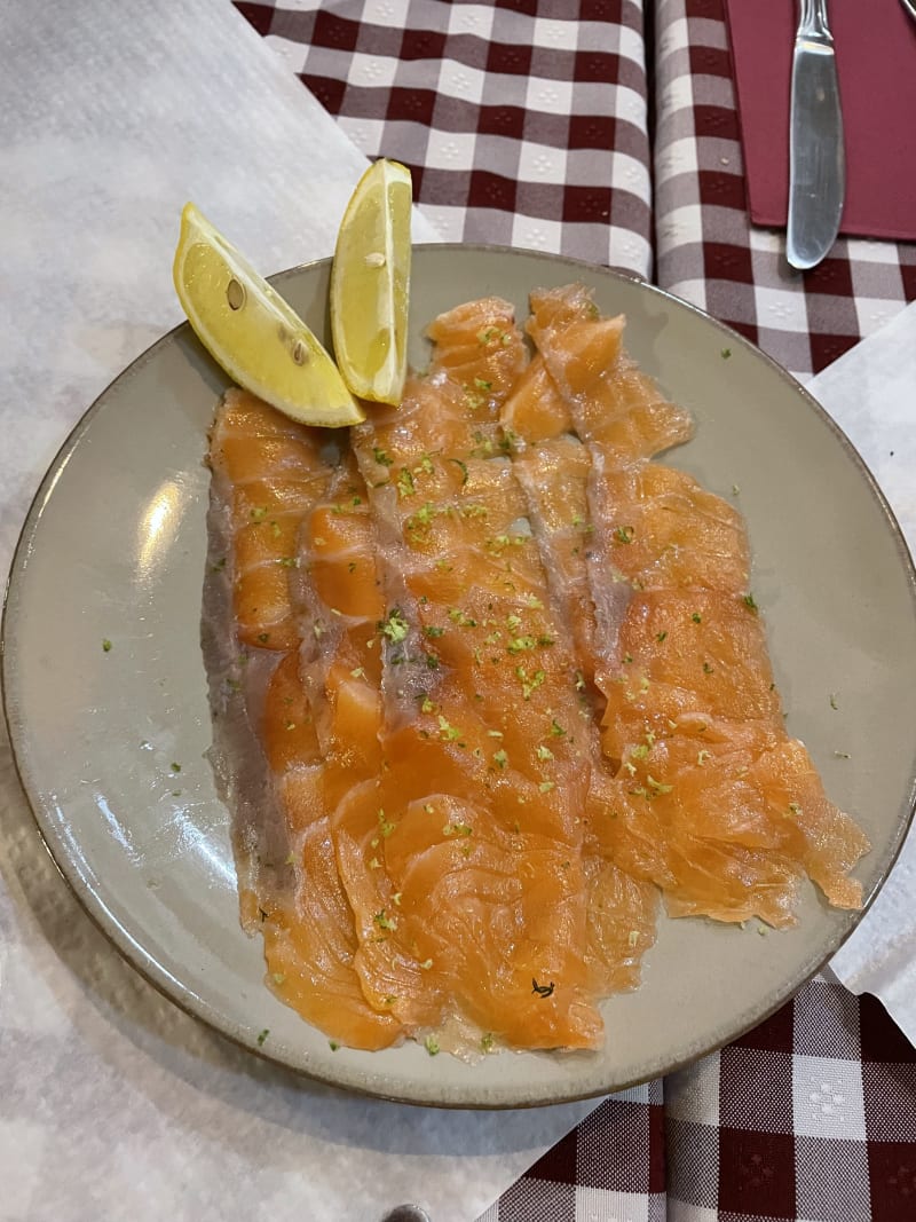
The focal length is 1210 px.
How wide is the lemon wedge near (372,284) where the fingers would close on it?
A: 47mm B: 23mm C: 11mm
B

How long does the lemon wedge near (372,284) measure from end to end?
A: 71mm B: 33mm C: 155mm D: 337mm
A

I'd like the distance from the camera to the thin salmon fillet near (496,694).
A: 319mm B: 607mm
A

